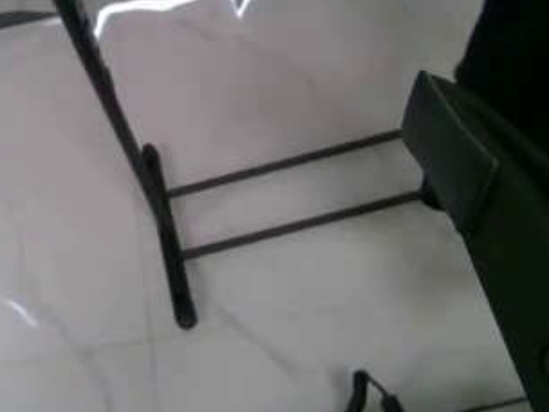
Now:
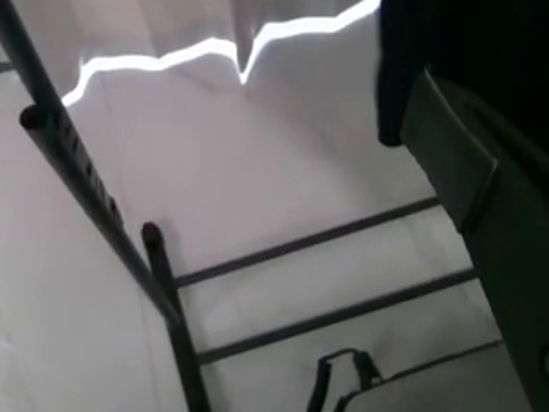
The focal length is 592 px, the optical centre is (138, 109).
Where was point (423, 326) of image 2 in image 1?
[384, 233]
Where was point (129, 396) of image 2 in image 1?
[122, 284]
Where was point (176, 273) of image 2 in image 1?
[168, 186]
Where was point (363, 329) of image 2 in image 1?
[331, 234]
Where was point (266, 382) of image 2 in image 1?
[242, 274]
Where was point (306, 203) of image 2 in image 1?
[289, 132]
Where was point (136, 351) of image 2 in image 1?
[131, 248]
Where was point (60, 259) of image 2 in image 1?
[69, 174]
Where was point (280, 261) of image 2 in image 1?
[262, 178]
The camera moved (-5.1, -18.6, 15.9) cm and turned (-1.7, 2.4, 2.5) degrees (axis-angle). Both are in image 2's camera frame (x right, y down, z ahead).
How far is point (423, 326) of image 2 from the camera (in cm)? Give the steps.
In image 1: (384, 233)
Lens distortion: small
With the camera's turn undone = (384, 233) rotated by (1.7, -2.4, -2.5) degrees = (359, 203)
Disparity in y = 203 - 326 = -123 px
Pixels from centre = 203 - 109 = 94 px
Depth = (focal length * move down - pixels from centre * move ahead) / disparity = (592 * (-18.6) - 94 * 15.9) / (-123) = (-11011.2 - 1494.6) / (-123) = -12505.8 / (-123) = 101.7 cm
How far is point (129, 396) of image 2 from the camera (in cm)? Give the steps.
In image 1: (122, 284)
Lens distortion: small
With the camera's turn undone = (122, 284) rotated by (1.7, -2.4, -2.5) degrees = (105, 266)
Disparity in y = 266 - 396 = -130 px
Pixels from centre = 266 - 109 = 157 px
Depth = (focal length * move down - pixels from centre * move ahead) / disparity = (592 * (-18.6) - 157 * 15.9) / (-130) = (-11011.2 - 2496.3) / (-130) = -13507.5 / (-130) = 103.9 cm
